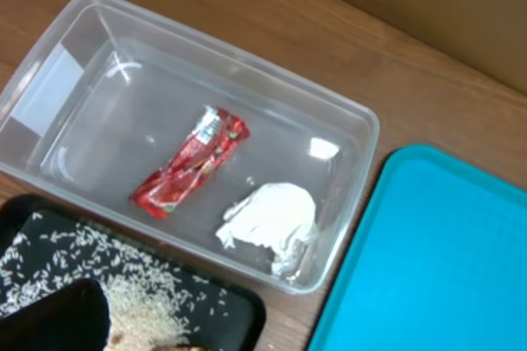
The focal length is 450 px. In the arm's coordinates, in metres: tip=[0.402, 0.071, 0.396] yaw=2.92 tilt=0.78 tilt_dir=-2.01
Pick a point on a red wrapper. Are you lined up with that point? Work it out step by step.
Red wrapper: pixel (219, 131)
Spot straight below the gripper: (243, 290)
Error right in the picture ≈ -0.035 m
Error up in the picture ≈ 0.159 m
Picture right, in the arm's axes = (cos(yaw), sin(yaw)) = (cos(2.92), sin(2.92)) = (-0.976, 0.220)
Picture up, in the arm's axes = (-sin(yaw), cos(yaw)) = (-0.220, -0.976)
Move = error right × picture right + error up × picture up = -0.035 × (-0.976, 0.220) + 0.159 × (-0.220, -0.976) = (-0.001, -0.163) m
New position = tip + move = (0.402, 0.071) + (-0.001, -0.163) = (0.401, -0.092) m
Length of the move = √((-0.001)² + (-0.163)²) = 0.163 m
Lined up (within 0.02 m)? 0.163 ≥ 0.02, so no
